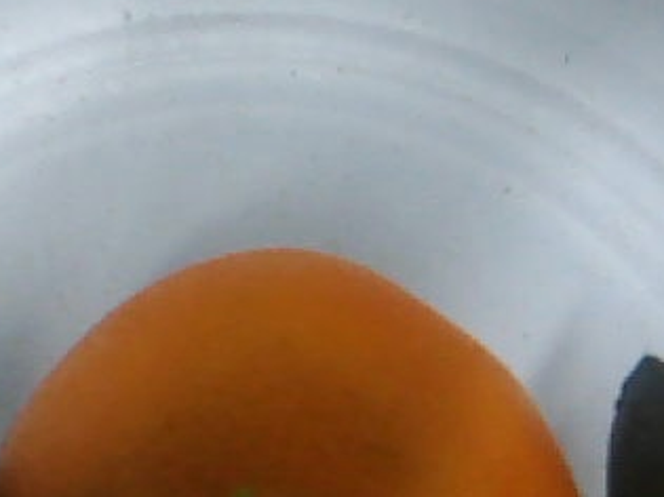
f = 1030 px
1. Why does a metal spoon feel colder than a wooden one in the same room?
Metal conducts heat away from your hand faster than wood does.
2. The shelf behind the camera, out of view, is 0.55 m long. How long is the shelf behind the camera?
0.55 m
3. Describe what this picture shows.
A close-up of a smooth, rounded orange object on a pale surface with curved ridges, with part of something dark at the right edge.
4. Let me know the depth of the plate at (325, 93). Tell me briefly.
6.8 inches or so.
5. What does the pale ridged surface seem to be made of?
I can't tell for sure, but it looks smooth and could be plastic or ceramic.
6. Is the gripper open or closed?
I can't tell, because the photo doesn't show enough of the gripper.
